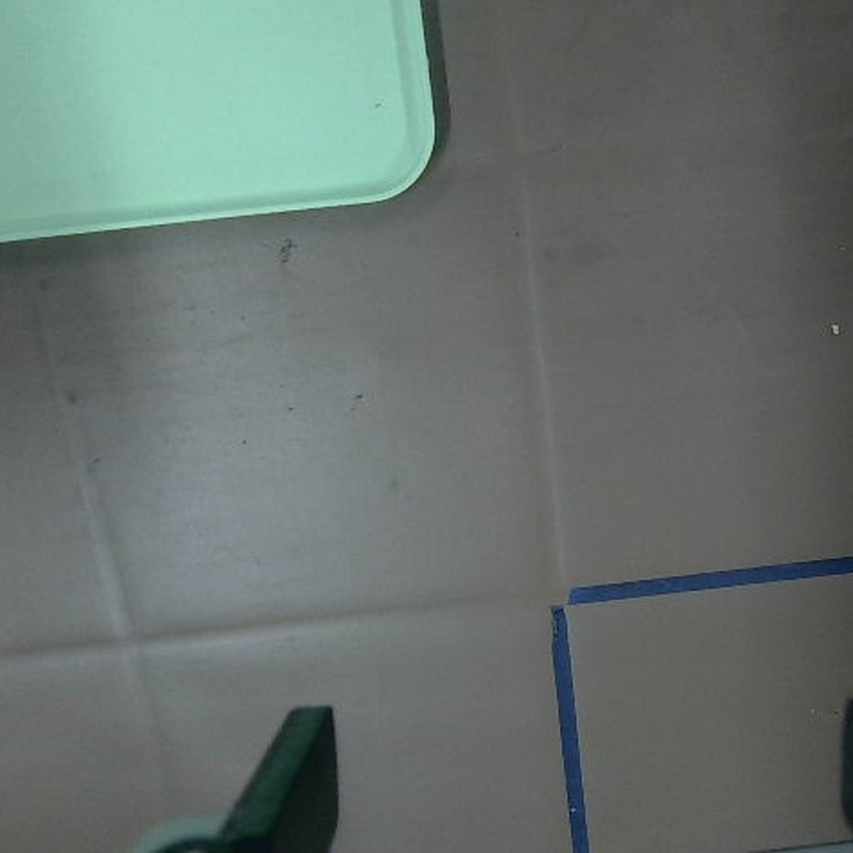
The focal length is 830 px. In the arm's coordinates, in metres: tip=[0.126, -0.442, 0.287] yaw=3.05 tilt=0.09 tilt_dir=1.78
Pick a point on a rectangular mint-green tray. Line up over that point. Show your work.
Rectangular mint-green tray: at (160, 99)
Spot straight below the gripper: (534, 431)
Error right in the image ≈ -0.174 m
Error up in the image ≈ 0.168 m
Image right, in the arm's axes = (cos(yaw), sin(yaw)) = (cos(3.05), sin(3.05)) = (-0.996, 0.091)
Image up, in the arm's axes = (-sin(yaw), cos(yaw)) = (-0.091, -0.996)
Move = error right · image right + error up · image up = -0.174 · (-0.996, 0.091) + 0.168 · (-0.091, -0.996) = (0.158, -0.183) m
Target = tip + move = (0.126, -0.442) + (0.158, -0.183) = (0.284, -0.625) m
Distance to move = √(0.158² + (-0.183)²) = 0.242 m
Lined up before moving (within 0.02 m)? 0.242 ≥ 0.02, so no
